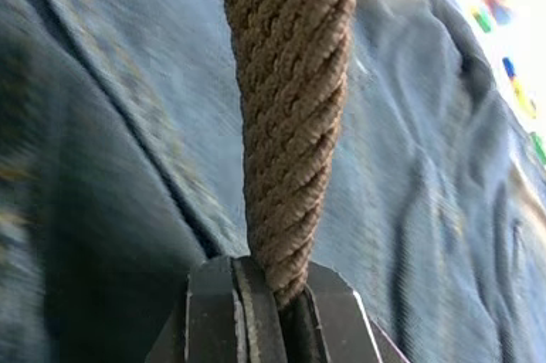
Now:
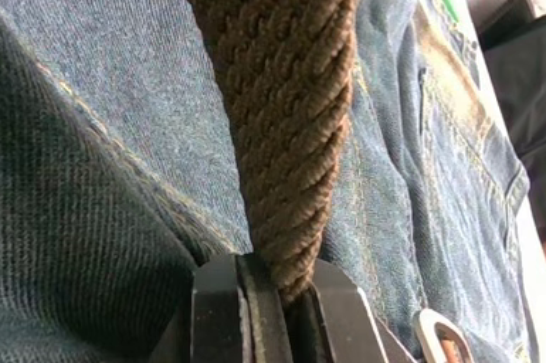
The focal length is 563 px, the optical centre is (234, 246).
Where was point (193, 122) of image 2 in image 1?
hidden
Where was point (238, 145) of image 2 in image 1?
on the gripper
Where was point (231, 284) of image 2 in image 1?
on the gripper
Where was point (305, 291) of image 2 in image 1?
on the gripper
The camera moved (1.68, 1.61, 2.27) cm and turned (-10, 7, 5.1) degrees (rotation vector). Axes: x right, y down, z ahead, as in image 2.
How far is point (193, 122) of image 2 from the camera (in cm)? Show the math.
Match in image 1: hidden, so can't triangulate
Estimated depth ≈ 13.3 cm
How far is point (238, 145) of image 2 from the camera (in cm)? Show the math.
Match in image 1: it moves with the camera, so can't triangulate
Estimated depth ≈ 7.7 cm
